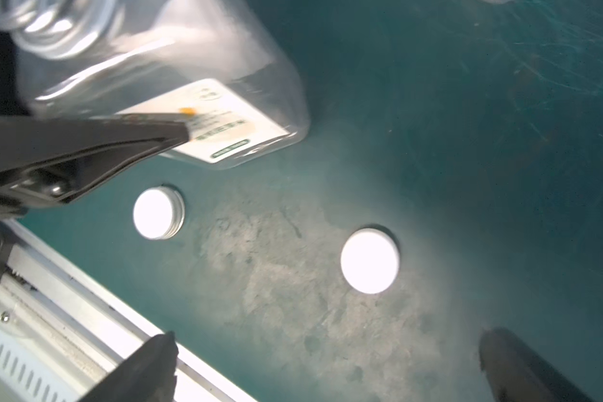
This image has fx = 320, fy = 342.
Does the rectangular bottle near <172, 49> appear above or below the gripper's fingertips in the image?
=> Above
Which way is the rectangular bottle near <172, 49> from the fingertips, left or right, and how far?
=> Left: 5.8 centimeters
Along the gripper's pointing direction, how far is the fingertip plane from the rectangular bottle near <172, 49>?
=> 6.5 centimeters
